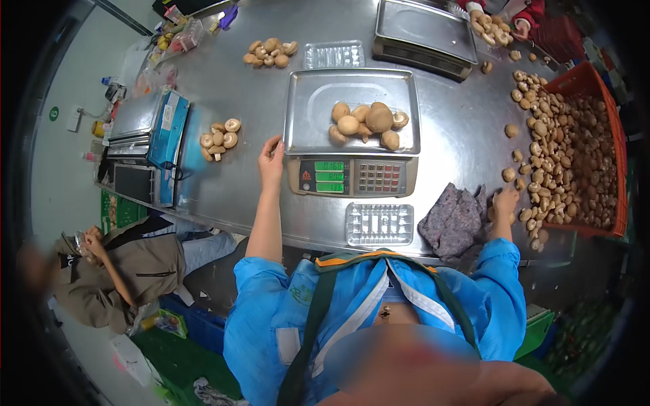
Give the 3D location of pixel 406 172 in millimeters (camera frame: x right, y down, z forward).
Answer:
(191, -61, 511)

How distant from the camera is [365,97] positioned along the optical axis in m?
0.481

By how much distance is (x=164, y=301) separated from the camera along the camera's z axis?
1.459 metres

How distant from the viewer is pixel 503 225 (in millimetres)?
403

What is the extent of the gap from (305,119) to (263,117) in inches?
9.06

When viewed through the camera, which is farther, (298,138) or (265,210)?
(298,138)

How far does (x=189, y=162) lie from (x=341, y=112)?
0.626 metres

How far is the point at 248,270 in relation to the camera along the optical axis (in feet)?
1.175

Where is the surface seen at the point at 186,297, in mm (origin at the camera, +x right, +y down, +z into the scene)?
(-1524, 1058, 1593)

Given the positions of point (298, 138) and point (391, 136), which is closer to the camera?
point (391, 136)

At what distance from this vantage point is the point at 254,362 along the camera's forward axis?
0.490 feet

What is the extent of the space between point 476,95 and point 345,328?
79.3 cm

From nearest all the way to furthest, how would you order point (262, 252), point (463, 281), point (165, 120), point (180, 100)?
point (463, 281) → point (262, 252) → point (165, 120) → point (180, 100)

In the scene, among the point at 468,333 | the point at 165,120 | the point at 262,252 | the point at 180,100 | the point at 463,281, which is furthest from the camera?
the point at 180,100

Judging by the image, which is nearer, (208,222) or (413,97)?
(413,97)

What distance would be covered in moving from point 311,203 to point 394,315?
0.422 metres

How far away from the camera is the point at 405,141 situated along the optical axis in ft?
1.517

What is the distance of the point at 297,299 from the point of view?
0.226 meters

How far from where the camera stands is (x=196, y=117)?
710 millimetres

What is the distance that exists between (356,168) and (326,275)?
30.5 centimetres

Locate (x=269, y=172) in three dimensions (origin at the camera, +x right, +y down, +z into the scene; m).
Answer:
(-0.131, -0.050, 0.418)

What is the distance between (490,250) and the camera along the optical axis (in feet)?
1.214

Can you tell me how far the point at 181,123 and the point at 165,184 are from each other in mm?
249
